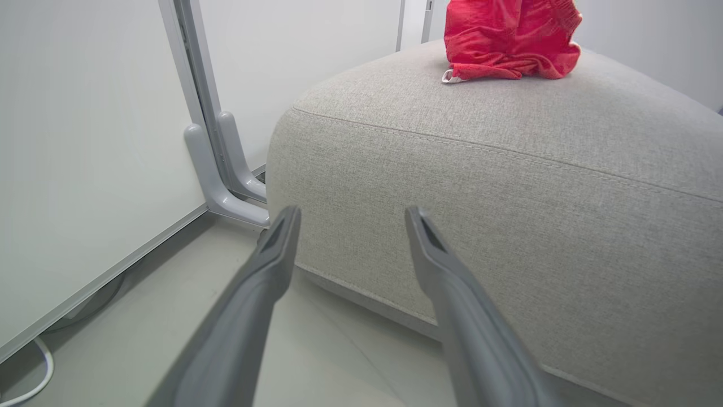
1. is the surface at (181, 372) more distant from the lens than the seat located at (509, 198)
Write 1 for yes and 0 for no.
0
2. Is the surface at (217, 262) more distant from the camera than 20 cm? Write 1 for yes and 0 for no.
1
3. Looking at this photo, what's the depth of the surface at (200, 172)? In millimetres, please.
542
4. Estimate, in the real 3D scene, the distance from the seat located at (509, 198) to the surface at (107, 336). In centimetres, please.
60.2
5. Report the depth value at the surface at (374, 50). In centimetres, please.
115.0
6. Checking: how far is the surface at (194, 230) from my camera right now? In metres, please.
0.621
